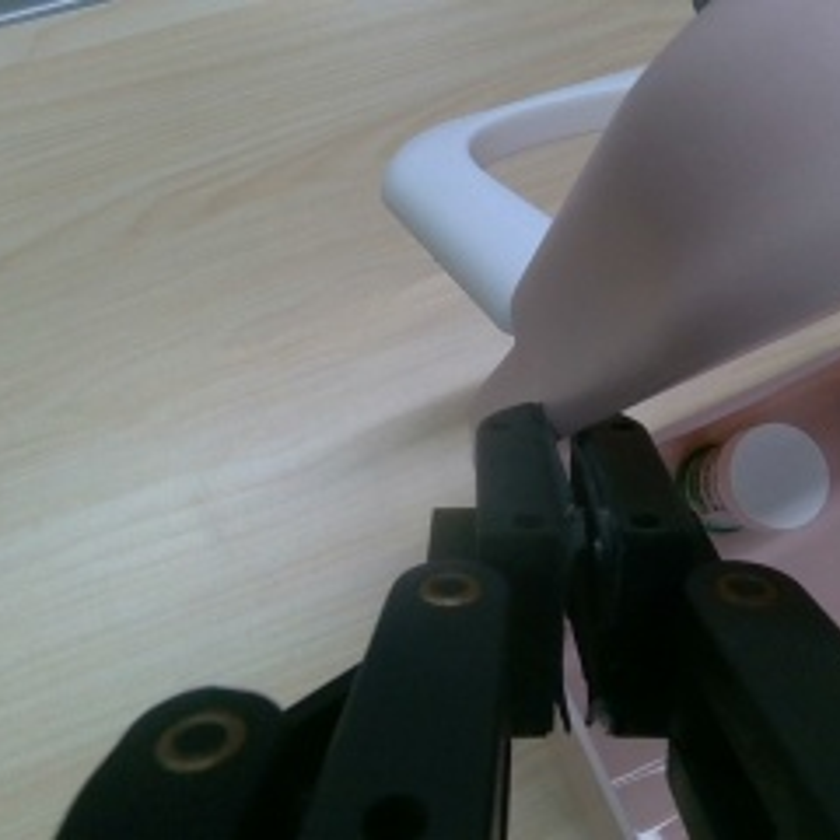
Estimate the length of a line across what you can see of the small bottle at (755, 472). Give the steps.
Actual size ≈ 3.8 cm
Edge pixels: (753, 428), (758, 530)
Size in pixels = sqrt((758 - 753)^2 + (530 - 428)^2) = 102 px
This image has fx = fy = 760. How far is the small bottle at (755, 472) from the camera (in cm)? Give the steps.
Distance from the camera = focal length * actual size / size in pixels = 760 * 3.8 / 102 = 28.3 cm
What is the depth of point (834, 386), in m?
0.352
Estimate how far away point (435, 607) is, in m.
0.071
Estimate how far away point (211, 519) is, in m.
0.309
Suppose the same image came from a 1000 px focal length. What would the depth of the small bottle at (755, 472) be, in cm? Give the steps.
Distance from the camera = focal length * actual size / size in pixels = 1000 * 3.8 / 102 = 37.3 cm
